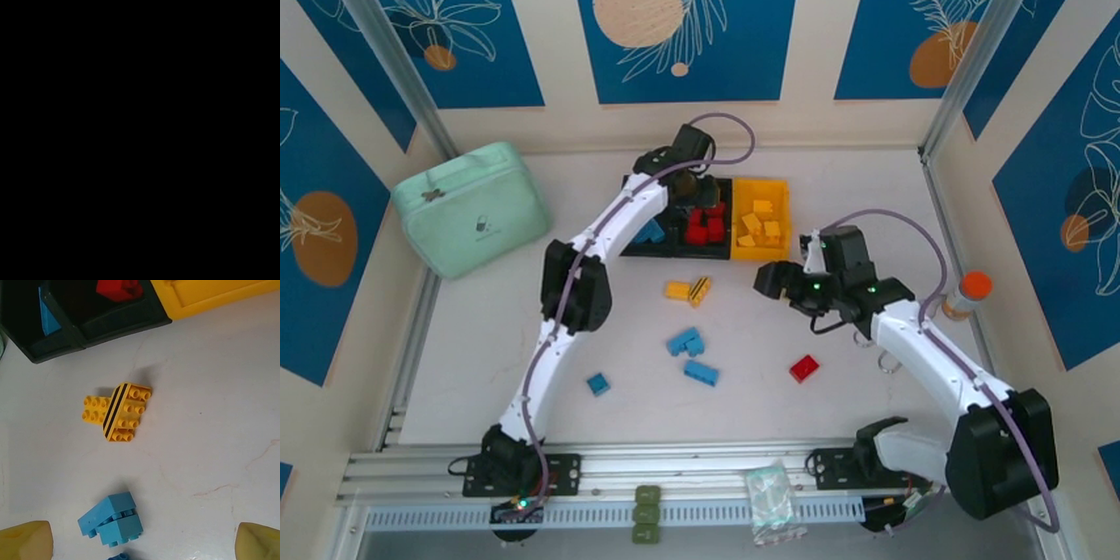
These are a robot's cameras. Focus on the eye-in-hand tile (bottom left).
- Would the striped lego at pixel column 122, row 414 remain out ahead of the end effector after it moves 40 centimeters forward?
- nope
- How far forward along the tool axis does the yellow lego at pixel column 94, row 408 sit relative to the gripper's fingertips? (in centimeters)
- 22 centimeters
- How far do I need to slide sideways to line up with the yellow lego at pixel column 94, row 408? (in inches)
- left: 2 inches
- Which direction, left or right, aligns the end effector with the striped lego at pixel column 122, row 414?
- left
